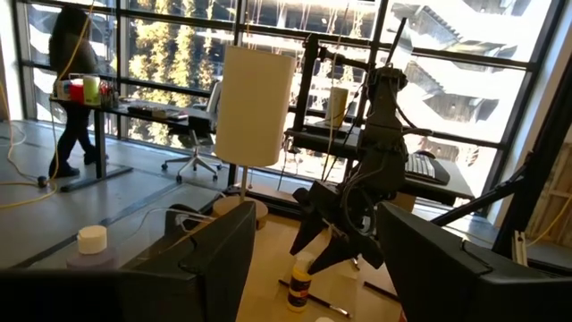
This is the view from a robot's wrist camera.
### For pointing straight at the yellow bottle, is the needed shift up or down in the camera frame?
Down.

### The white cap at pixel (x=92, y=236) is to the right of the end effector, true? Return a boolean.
False

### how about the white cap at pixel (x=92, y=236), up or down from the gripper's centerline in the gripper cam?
Down.

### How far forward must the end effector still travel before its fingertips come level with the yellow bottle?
27.4 cm.

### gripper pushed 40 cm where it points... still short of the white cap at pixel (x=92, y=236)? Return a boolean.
False

